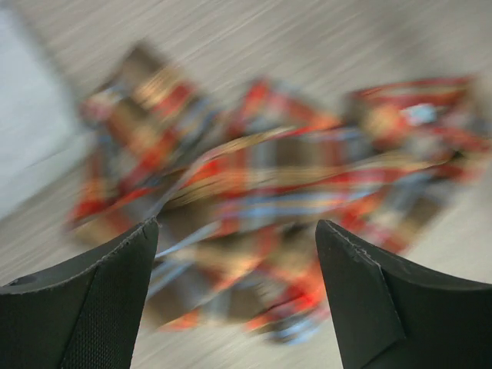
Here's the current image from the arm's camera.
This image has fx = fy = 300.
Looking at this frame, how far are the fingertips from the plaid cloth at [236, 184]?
The plaid cloth is 18.6 cm away.
